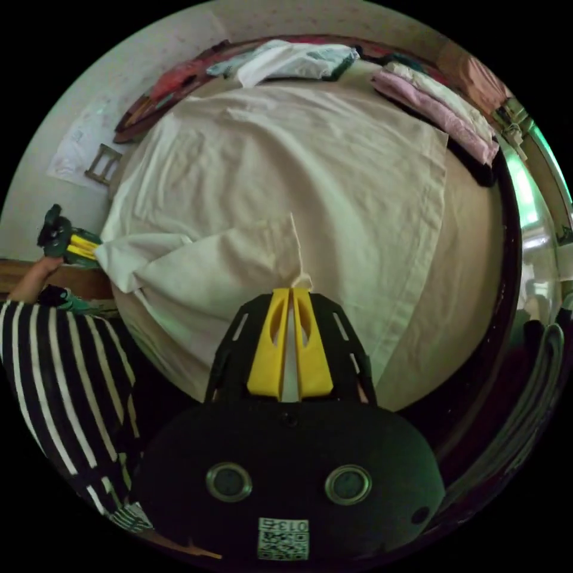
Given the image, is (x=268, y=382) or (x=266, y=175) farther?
(x=266, y=175)

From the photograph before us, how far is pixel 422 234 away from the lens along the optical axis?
185 mm

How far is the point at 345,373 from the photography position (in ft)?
0.210

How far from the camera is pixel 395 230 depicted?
0.193 m

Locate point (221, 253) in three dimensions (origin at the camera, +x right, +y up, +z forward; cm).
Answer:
(-9.6, 5.5, 23.0)

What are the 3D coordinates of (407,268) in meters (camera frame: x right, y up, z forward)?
(0.161, 0.031, 0.191)

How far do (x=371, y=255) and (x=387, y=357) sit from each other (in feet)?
0.464

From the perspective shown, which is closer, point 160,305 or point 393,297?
point 393,297

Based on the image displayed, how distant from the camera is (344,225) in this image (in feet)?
0.674

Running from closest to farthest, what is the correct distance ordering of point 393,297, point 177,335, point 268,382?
point 268,382, point 393,297, point 177,335

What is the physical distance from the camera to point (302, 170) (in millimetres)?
214

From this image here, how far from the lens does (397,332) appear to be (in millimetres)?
196

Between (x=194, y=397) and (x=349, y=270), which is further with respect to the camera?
(x=194, y=397)

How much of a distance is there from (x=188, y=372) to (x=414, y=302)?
0.402 metres

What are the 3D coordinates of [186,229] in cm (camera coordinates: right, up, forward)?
(-17.9, 11.0, 25.6)

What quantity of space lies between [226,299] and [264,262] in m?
0.077

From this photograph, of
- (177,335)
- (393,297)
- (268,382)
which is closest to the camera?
(268,382)

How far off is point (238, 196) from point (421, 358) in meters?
0.375

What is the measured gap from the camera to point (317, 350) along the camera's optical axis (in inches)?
2.94

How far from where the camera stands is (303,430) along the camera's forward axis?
1.65 inches

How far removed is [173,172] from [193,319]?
0.335 metres

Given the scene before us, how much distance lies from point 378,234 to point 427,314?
13.4cm

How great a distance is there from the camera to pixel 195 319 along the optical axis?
0.816 ft
